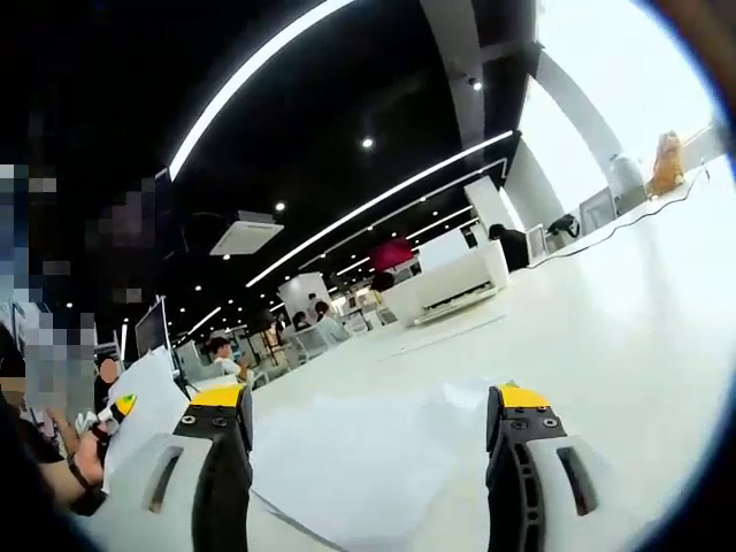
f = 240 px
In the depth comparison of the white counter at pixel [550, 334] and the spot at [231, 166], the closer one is the white counter at pixel [550, 334].
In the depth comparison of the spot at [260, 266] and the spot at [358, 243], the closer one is the spot at [260, 266].
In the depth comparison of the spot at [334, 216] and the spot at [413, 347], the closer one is the spot at [413, 347].
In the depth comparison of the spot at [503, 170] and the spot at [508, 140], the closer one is the spot at [508, 140].
